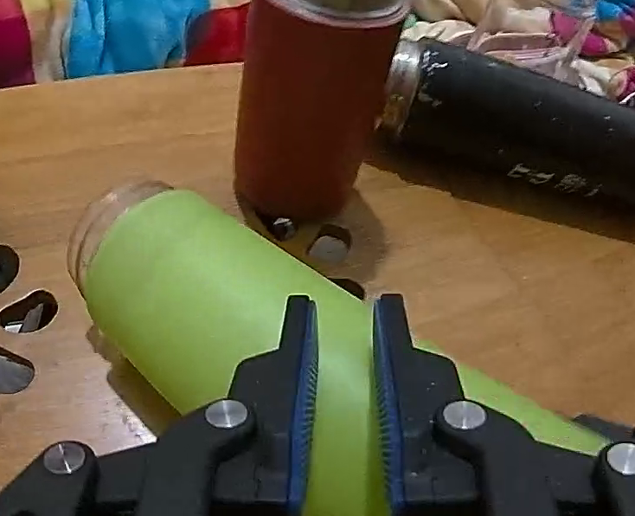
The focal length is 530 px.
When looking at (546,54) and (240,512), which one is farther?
(546,54)

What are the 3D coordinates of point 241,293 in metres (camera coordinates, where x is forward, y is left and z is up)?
(0.143, 0.020, -0.010)

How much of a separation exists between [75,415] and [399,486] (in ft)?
0.476

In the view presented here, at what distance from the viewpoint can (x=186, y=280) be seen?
148mm

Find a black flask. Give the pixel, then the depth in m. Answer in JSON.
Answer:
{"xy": [548, 139], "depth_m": 0.263}

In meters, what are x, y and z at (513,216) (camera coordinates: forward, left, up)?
(0.285, -0.110, 0.021)

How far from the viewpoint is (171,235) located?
156mm

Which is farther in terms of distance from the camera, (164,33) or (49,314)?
(164,33)

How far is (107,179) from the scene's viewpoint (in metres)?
0.249

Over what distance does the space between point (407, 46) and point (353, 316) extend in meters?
0.182

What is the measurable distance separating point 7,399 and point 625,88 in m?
0.879

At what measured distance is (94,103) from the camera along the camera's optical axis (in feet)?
0.919

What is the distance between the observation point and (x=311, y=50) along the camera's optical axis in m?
0.176

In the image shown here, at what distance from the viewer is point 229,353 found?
0.450 feet

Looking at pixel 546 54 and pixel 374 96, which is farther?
pixel 546 54

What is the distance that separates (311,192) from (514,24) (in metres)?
0.172

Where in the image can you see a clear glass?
[539,9]

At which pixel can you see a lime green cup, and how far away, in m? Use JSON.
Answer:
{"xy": [210, 304], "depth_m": 0.144}

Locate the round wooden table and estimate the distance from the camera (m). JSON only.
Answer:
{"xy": [522, 278], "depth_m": 0.259}

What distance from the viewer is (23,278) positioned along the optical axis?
0.207 m

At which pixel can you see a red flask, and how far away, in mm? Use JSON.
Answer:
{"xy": [314, 79], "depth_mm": 187}

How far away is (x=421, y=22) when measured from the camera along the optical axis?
631mm
